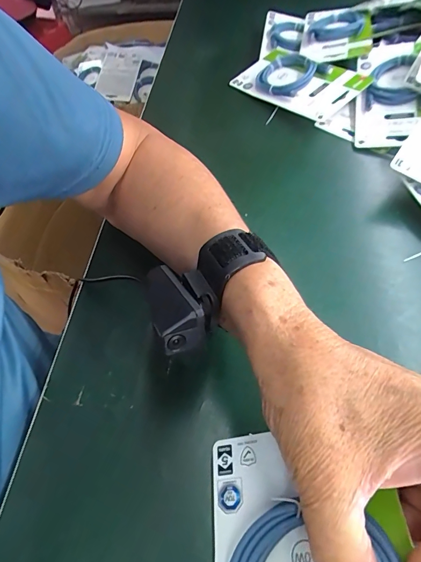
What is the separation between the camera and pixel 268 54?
1.829ft

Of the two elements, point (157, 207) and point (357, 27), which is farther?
point (357, 27)

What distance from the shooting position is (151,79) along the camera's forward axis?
94.8cm

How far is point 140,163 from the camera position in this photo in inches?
12.17

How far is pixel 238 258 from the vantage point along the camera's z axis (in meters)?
0.22

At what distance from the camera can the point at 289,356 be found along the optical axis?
0.17 meters

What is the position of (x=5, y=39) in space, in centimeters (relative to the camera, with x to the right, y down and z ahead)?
(-12.4, -14.7, 22.1)

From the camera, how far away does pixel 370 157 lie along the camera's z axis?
1.442 ft

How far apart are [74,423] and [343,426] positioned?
0.636 ft

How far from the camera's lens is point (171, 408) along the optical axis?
268 mm

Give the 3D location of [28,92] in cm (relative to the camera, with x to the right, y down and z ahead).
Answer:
(-11.5, -12.0, 23.1)

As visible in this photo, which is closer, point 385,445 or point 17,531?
point 385,445

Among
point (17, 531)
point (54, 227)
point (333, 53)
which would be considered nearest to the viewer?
point (17, 531)

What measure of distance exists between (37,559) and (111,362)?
127 millimetres

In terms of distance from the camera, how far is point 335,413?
156mm

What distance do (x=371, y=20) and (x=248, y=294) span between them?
1.905 feet

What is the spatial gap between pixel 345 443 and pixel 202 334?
0.316ft

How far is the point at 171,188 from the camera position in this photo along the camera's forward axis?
0.28m

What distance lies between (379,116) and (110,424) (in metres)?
0.46

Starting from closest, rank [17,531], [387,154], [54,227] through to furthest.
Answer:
[17,531], [387,154], [54,227]

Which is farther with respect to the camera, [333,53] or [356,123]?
[333,53]

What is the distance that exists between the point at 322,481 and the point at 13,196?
0.28 metres

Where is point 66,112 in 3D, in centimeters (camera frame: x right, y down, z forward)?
(-10.0, -11.7, 25.3)
